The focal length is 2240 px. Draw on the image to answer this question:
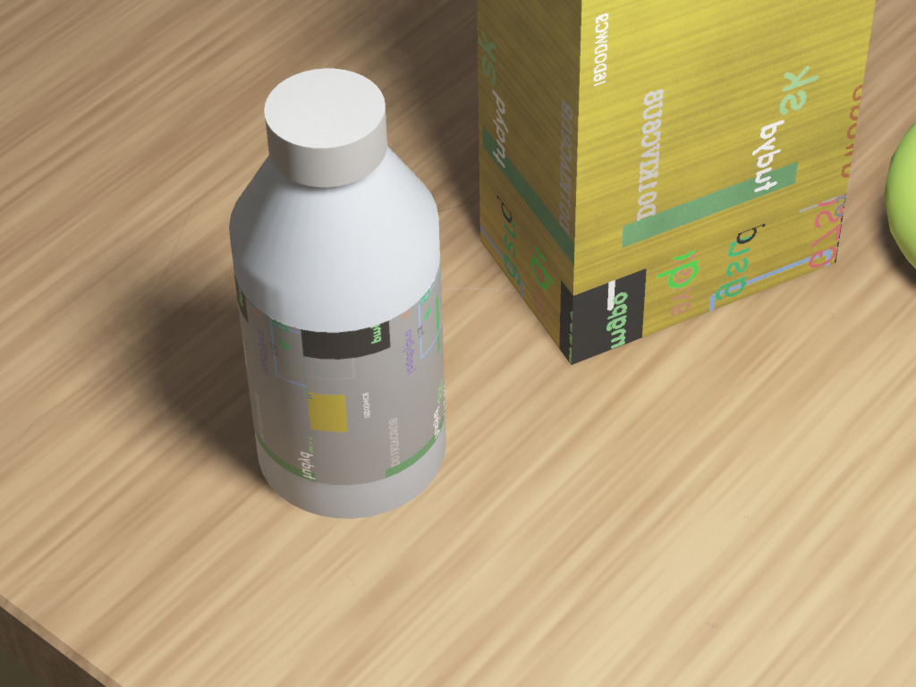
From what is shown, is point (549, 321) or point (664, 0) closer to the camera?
point (664, 0)

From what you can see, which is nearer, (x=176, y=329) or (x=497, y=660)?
(x=497, y=660)

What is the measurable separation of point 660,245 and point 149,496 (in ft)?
0.54

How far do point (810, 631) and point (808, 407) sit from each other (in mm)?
80

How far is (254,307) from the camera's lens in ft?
1.91

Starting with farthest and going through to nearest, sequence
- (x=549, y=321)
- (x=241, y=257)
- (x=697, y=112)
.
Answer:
(x=549, y=321) > (x=697, y=112) > (x=241, y=257)

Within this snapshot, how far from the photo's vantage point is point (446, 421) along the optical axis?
65.4 centimetres

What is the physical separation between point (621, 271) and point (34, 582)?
0.618 feet

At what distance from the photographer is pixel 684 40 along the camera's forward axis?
59.5 centimetres

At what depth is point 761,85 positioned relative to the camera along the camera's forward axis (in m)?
0.62

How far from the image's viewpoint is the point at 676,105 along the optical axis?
2.003 feet

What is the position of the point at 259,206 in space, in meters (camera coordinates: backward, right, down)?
(-0.568, -0.050, -0.035)

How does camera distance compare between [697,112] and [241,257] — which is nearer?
[241,257]

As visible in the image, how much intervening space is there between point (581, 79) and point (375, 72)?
0.614 feet

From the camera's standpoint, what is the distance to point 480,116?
665 mm

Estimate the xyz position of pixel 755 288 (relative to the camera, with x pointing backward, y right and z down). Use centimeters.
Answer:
(-68.4, 9.1, -1.7)

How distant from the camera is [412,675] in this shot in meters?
0.59

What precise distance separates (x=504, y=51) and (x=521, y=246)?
0.07m

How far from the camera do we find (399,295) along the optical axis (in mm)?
573

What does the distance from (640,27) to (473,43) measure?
19.4 cm

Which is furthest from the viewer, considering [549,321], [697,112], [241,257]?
[549,321]

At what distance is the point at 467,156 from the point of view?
0.73m

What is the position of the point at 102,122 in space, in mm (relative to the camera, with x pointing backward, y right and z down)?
(-747, -119, -74)
